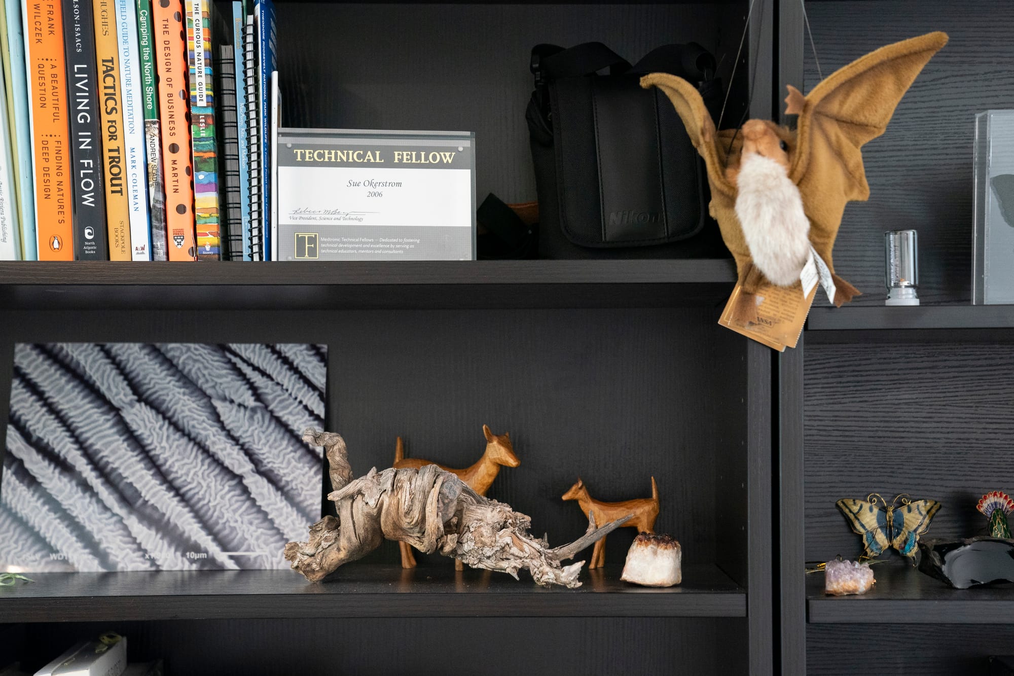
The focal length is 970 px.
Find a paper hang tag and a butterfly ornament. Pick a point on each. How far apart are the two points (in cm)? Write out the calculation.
Paper hang tag: at (768, 314), depth ≈ 71.6 cm
Butterfly ornament: at (888, 522), depth ≈ 84.3 cm
Difference in the image plane ≈ 22.6 cm
Depth difference = 84.3 − 71.6 = 12.7 cm
Total distance = √(difference in the image plane² + depth difference²) = √(22.6² + 12.7²) = 25.9 cm
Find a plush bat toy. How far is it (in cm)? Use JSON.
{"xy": [796, 164], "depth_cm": 69.2}
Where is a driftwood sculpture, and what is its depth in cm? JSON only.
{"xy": [428, 524], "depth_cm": 74.2}
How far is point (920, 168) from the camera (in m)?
0.878
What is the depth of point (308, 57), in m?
0.881
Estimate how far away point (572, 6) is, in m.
0.883
